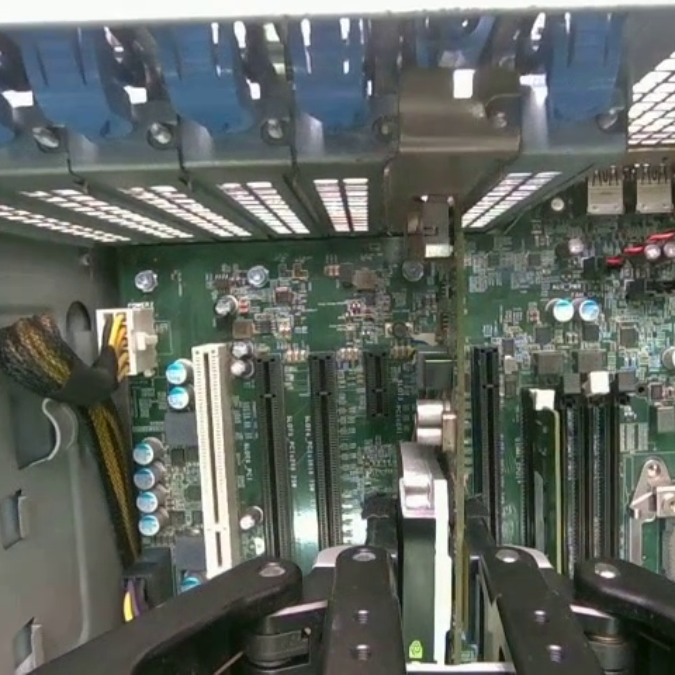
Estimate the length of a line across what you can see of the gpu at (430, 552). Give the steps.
True span ≈ 1.1 cm
Edges: (400, 553), (448, 552)
Span in the image = sqrt((448 - 400)^2 + (553 - 552)^2) = 48 px
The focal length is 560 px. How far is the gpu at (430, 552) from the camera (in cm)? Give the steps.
Distance = focal length * true span / span in the image = 560 * 1.1 / 48 = 12.8 cm
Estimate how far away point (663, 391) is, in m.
0.216
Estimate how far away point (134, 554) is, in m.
0.212
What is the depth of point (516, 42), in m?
0.092
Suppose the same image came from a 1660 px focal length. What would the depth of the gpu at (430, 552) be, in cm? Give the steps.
Distance = focal length * true span / span in the image = 1660 * 1.1 / 48 = 38.0 cm
